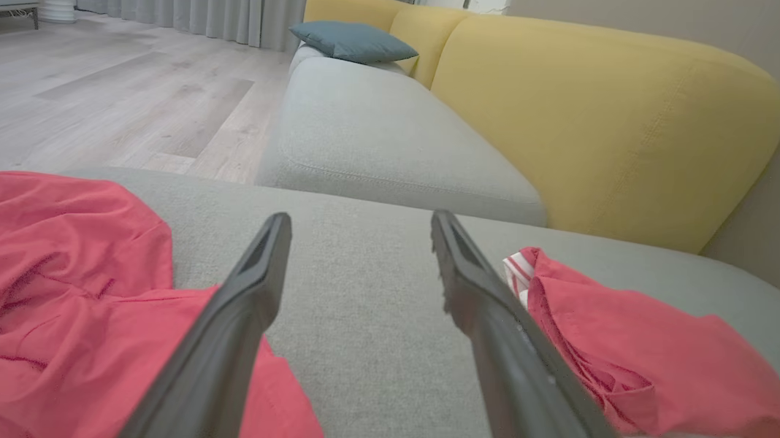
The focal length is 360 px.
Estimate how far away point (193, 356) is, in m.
0.062
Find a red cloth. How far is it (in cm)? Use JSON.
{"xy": [41, 319], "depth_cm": 19.0}
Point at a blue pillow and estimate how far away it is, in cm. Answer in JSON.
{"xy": [353, 41], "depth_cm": 160.9}
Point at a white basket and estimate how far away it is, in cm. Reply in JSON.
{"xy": [55, 12], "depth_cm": 245.4}
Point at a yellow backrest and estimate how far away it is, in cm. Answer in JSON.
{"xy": [632, 118], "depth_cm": 60.0}
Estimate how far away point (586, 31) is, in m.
0.816
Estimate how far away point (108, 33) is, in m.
2.544
